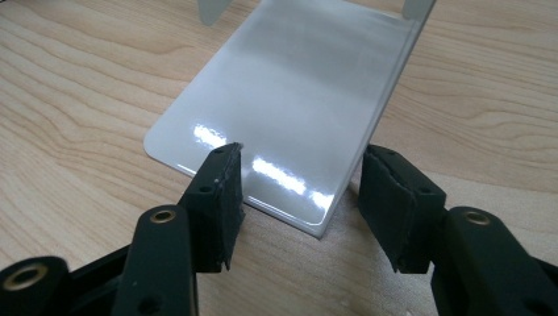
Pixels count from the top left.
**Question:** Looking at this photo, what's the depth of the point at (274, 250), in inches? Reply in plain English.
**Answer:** Relative to the camera, the point at (274, 250) sits at a depth of 4.0 inches.

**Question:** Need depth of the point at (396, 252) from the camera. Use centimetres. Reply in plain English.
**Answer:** The point at (396, 252) has a depth from the camera of 7.2 centimetres.

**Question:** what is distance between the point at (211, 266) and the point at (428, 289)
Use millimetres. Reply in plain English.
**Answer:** distance from the point at (211, 266) to the point at (428, 289) is roughly 71 millimetres

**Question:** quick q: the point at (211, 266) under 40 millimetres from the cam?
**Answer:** no

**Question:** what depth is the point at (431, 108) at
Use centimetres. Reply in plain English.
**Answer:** The z-distance from the camera to the point at (431, 108) is 13.1 centimetres.

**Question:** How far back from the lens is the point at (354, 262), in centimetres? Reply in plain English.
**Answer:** The point at (354, 262) has a depth from the camera of 9.8 centimetres.

